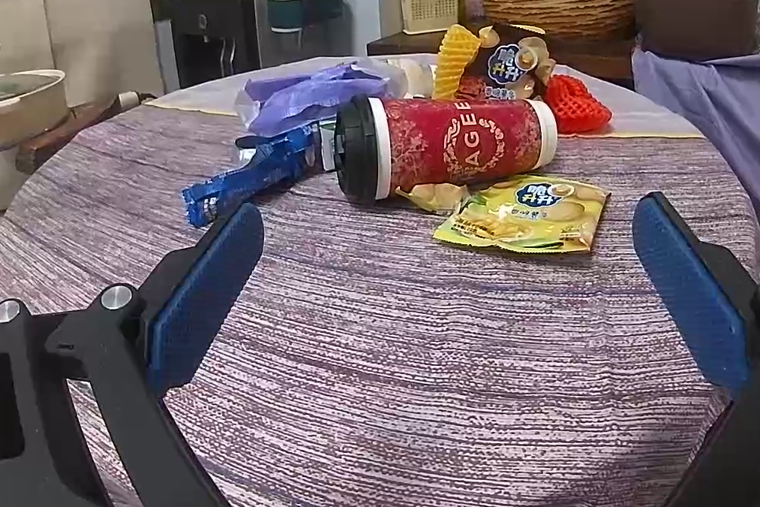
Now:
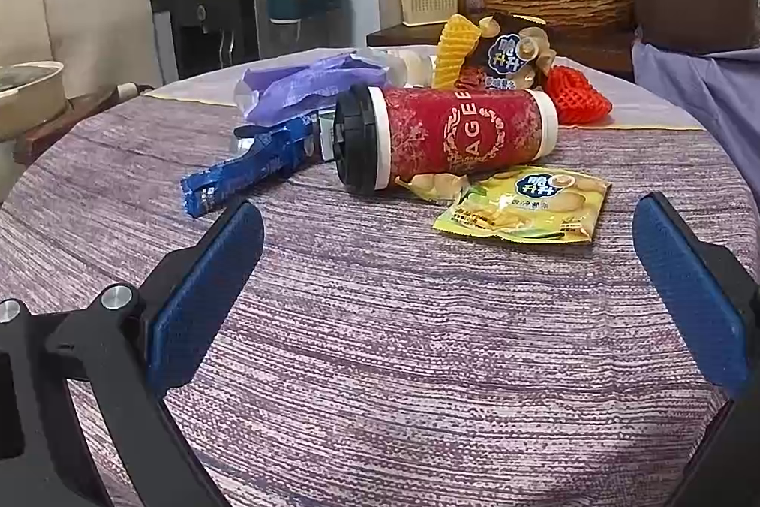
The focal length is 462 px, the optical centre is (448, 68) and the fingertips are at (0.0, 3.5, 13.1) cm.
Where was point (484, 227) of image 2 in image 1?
[484, 237]
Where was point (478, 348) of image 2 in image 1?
[477, 357]
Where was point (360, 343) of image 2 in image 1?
[361, 352]
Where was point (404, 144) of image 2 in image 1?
[404, 155]
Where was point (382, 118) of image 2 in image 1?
[382, 129]
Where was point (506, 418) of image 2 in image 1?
[505, 426]
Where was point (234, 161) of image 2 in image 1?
[236, 172]
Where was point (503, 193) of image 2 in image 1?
[502, 202]
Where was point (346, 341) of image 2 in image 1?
[347, 350]
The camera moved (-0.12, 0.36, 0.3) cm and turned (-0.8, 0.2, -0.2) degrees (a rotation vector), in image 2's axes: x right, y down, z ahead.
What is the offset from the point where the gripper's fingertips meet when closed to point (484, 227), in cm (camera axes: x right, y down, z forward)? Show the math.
Match in image 1: (484, 237)
Lens distortion: small
With the camera's turn undone = (484, 237) rotated by (0.8, -0.2, 0.2) degrees = (482, 230)
Disparity in y = 230 - 227 = 3 px, too small to triangulate
Estimated depth ~ 29.6 cm
Right of the camera ~ 2.4 cm
Down from the camera ~ 10.6 cm
From the fingertips = (right, down, depth) - fingertips = (2.4, 10.6, 29.6) - (0.0, 3.5, 13.1) = (2.4, 7.1, 16.5) cm
Between the fingers? no
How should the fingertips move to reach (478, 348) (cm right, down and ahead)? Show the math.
Match in image 1: (477, 357)
Lens distortion: too large to triangulate
Estimated depth ~ 20.5 cm
Right of the camera ~ 1.5 cm
Down from the camera ~ 14.3 cm
From the fingertips = (right, down, depth) - fingertips = (1.5, 14.3, 20.5) - (0.0, 3.5, 13.1) = (1.5, 10.8, 7.4) cm
Between the fingers? no
